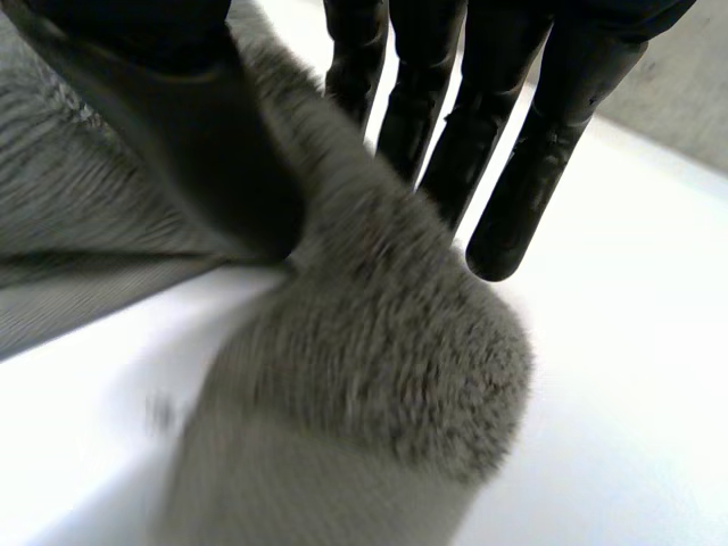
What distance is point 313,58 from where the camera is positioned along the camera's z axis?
47.0cm

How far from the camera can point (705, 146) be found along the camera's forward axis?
0.560 m

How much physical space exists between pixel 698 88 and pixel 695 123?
0.136 ft

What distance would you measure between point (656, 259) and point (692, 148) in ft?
0.998

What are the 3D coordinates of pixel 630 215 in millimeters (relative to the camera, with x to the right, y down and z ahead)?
(249, -49, 409)

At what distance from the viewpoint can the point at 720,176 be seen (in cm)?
53.8

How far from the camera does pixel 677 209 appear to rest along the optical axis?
0.444 meters

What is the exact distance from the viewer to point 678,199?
1.519ft

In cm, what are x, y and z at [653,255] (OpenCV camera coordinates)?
(24.7, -1.2, 37.3)

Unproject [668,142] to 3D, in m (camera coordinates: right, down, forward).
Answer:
(0.404, -0.166, 0.581)

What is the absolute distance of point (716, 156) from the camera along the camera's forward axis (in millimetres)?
557

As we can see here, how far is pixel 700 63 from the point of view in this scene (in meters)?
0.535

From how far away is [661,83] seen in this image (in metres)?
0.563

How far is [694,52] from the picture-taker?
1.755 ft

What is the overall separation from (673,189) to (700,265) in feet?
0.445

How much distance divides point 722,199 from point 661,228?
156 millimetres
